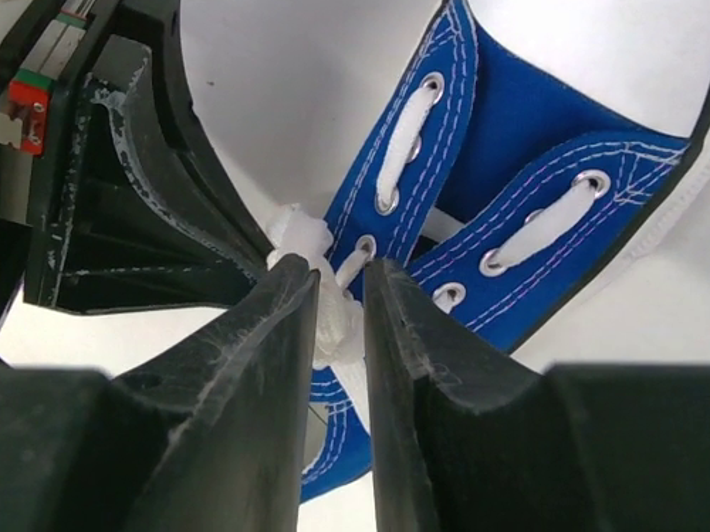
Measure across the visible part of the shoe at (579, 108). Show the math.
Actual size ≈ 8.3 cm
Edges: (429, 27), (707, 177)
Size in pixels = √((707 − 429)² + (177 − 27)²) = 316 px
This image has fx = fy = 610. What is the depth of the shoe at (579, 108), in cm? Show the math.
Depth = focal length × actual size ÷ size in pixels = 610 × 8.3 ÷ 316 = 16.0 cm
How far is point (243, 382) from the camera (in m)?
0.071
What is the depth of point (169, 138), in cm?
17.7
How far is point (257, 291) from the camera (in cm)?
11.6
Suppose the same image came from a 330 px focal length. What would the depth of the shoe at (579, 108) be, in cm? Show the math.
Depth = focal length × actual size ÷ size in pixels = 330 × 8.3 ÷ 316 = 8.7 cm
